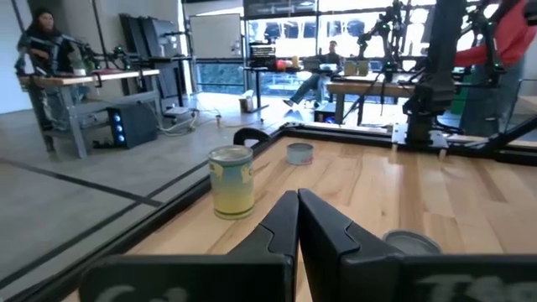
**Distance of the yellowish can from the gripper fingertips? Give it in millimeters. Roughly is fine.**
About 299 millimeters.

